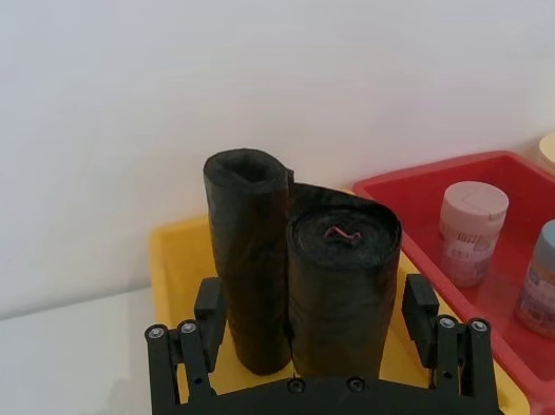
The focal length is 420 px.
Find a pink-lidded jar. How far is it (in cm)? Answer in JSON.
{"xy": [474, 211], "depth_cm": 33.5}
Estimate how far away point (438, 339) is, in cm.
14.6
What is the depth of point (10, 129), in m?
0.27
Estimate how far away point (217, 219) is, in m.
0.24
